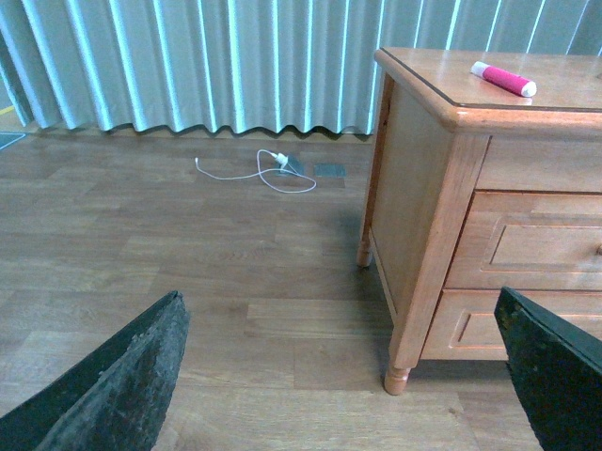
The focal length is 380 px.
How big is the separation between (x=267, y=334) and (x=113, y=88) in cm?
134.8

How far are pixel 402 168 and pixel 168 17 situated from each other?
50.47 inches

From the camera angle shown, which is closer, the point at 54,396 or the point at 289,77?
the point at 54,396

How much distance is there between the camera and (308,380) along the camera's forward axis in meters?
0.68

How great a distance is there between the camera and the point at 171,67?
5.002 ft

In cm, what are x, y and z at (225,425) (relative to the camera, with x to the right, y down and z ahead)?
(-12.3, 31.7, 60.7)

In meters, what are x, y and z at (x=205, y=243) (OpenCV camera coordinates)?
(-0.259, 0.035, 1.023)

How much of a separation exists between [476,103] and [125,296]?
80.1 cm

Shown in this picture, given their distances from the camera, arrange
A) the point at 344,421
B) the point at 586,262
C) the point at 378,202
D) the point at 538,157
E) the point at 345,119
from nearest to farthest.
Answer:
the point at 538,157
the point at 586,262
the point at 344,421
the point at 378,202
the point at 345,119

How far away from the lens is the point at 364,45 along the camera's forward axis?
58.63 inches

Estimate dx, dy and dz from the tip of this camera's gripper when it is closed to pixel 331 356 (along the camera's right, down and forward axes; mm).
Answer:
(51, 223, 626)

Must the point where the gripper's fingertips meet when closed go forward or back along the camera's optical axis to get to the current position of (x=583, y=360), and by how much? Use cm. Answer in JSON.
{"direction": "back", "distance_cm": 3.0}

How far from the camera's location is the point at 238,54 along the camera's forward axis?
1.50 metres

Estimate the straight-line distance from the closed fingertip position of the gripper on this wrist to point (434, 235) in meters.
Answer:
0.38

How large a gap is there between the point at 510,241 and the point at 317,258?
1.883 ft

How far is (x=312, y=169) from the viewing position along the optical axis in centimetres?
144.4

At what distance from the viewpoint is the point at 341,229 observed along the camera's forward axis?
3.628 ft

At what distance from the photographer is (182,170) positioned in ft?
4.55

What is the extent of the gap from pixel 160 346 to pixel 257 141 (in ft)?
5.38

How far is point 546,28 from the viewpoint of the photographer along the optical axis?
1.38 meters

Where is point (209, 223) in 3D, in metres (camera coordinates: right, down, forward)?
(-0.269, -0.023, 1.106)

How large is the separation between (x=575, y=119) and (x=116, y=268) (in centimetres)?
94.4

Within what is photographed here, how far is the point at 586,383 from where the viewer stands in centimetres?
7.1

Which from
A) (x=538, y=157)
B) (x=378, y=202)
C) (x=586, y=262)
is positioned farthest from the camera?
(x=378, y=202)

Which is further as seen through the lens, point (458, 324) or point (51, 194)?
point (51, 194)

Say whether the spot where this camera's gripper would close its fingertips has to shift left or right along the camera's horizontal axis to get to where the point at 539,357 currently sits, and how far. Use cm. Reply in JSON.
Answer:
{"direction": "right", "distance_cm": 4.4}

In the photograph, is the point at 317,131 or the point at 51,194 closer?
the point at 51,194
